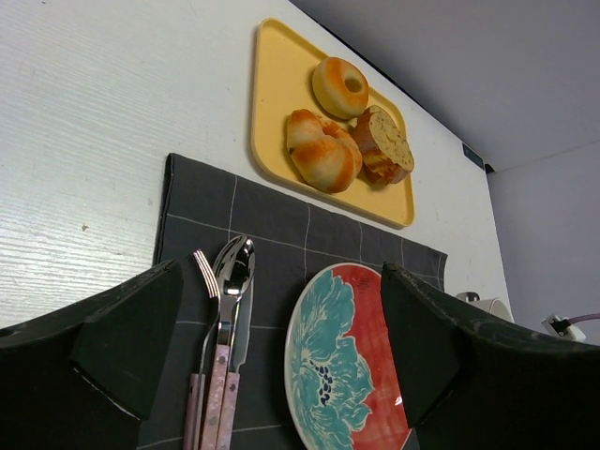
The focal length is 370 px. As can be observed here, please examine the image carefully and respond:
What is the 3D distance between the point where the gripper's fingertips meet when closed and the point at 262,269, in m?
0.221

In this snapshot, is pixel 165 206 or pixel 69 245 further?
pixel 165 206

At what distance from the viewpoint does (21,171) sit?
0.829ft

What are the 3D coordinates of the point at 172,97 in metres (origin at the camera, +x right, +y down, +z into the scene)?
(-0.115, -0.125, 0.348)

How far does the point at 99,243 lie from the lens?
10.82 inches

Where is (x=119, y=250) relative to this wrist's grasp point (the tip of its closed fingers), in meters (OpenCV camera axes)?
(-0.128, 0.000, 0.133)

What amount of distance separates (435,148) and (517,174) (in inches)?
12.45

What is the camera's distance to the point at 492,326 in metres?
0.081

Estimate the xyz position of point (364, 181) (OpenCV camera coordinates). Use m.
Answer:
(0.101, -0.067, 0.524)

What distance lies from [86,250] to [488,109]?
2.525 feet

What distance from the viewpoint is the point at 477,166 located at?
859 millimetres

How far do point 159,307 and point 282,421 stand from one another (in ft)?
0.861

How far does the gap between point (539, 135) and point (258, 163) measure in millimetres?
705

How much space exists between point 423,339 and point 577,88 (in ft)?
2.629

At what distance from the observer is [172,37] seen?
1.195ft

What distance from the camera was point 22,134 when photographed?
0.259 m

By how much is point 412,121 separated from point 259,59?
0.362 metres

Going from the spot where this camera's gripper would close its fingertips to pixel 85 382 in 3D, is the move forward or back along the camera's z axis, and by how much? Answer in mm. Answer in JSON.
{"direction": "back", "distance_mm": 68}

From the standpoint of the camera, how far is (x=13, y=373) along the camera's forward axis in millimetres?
61

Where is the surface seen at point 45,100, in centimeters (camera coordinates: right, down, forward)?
(-18.6, -9.6, 27.4)

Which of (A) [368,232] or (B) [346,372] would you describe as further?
(A) [368,232]

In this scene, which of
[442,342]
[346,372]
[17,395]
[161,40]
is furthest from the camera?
[346,372]

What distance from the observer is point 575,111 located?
715mm

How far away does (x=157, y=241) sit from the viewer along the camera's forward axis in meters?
0.305

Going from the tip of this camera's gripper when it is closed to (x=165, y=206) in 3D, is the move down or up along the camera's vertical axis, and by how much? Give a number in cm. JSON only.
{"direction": "up", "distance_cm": 3.5}

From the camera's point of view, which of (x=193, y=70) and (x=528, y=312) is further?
(x=528, y=312)

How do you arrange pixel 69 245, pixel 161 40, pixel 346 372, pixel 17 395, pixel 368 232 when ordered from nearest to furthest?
pixel 17 395 < pixel 69 245 < pixel 161 40 < pixel 346 372 < pixel 368 232
